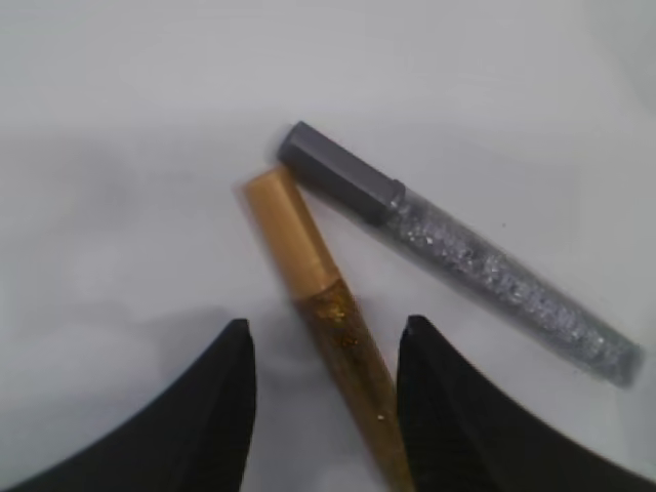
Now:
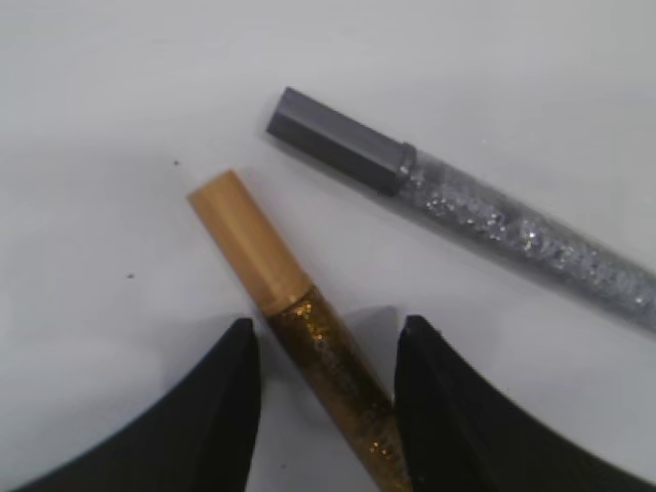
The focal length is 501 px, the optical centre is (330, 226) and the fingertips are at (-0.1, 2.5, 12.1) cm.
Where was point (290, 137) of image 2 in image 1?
[295, 165]
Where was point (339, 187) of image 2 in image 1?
[333, 213]
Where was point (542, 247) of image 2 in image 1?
[501, 281]
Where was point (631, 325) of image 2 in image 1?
[564, 354]
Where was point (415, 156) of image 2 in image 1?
[404, 193]
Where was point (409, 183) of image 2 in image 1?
[397, 216]
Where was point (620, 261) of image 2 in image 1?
[563, 299]
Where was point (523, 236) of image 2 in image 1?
[486, 270]
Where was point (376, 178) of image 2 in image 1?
[368, 209]
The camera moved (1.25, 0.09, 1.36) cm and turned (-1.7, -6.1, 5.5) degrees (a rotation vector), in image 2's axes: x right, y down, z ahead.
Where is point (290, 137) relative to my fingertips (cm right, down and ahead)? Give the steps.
Match in image 1: (295, 165)
Lens distortion: small
With the camera's turn undone = (295, 165) rotated by (1.7, 6.1, -5.5) degrees = (342, 151)
Disparity in x = 342 - 290 = 52 px
Pixels from centre = 342 - 330 = 12 px
Depth = (focal length · move right - pixels from centre · move ahead) / disparity = (501 · 1.25 - 12 · 1.36) / 52 = (626.25 - 16.32) / 52 = 609.93 / 52 = 11.7 cm
Right of the camera = (x - centre x) · depth / focal length = (290 - 330) · 11.7 / 501 = -0.9 cm
Down from the camera = (y - centre y) · depth / focal length = (137 - 226) · 11.7 / 501 = -2.1 cm
Offset = (right, down, depth) - fingertips = (-0.9, -2.1, 11.7) - (-0.1, 2.5, 12.1) = (-0.8, -4.6, -0.4) cm
Would the fingertips close on that exact spot? no
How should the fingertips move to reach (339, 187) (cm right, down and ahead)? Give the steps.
Match in image 1: (333, 213)
Lens distortion: small
With the camera's turn undone = (333, 213) rotated by (1.7, 6.1, -5.5) degrees = (385, 195)
Disparity in x = 385 - 339 = 46 px
Pixels from centre = 385 - 330 = 55 px
Depth = (focal length · move right - pixels from centre · move ahead) / disparity = (501 · 1.25 - 55 · 1.36) / 46 = (626.25 - 74.8) / 46 = 551.45 / 46 = 12.0 cm
Right of the camera = (x - centre x) · depth / focal length = (339 - 330) · 12.0 / 501 = 0.2 cm
Down from the camera = (y - centre y) · depth / focal length = (187 - 226) · 12.0 / 501 = -0.9 cm
Offset = (right, down, depth) - fingertips = (0.2, -0.9, 12.0) - (-0.1, 2.5, 12.1) = (0.3, -3.4, -0.1) cm
Would the fingertips close on that exact spot? no
